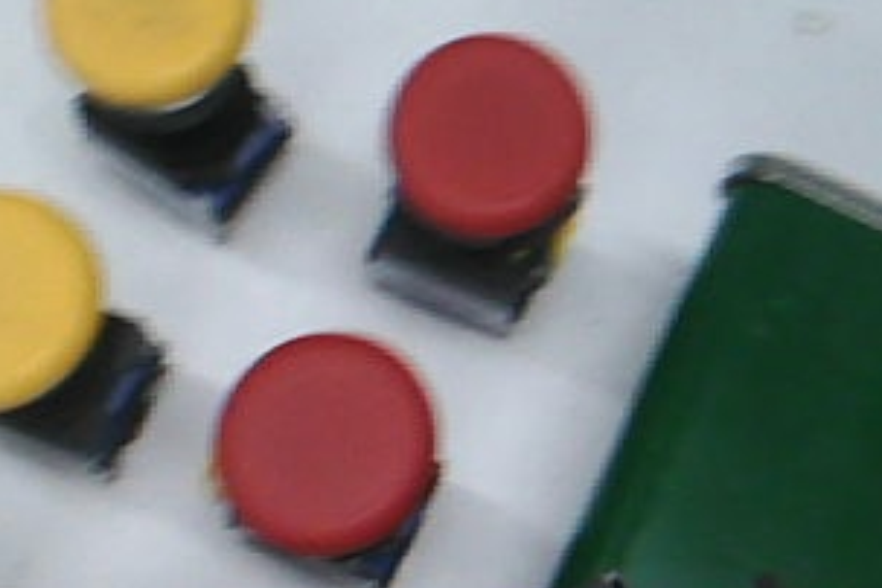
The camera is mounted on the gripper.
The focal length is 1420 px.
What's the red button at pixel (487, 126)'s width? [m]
approximately 0.035 metres
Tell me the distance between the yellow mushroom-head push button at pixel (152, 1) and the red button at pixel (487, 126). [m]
approximately 0.064 metres
